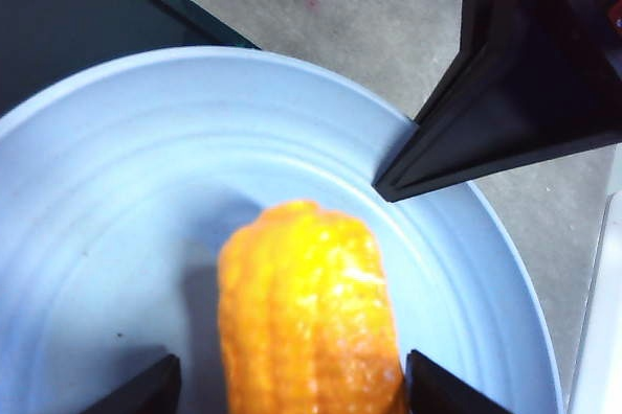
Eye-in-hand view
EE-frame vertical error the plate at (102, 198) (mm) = 37 up
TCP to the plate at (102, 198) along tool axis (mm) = 31
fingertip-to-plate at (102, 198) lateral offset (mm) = 57 left
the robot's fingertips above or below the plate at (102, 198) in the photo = below
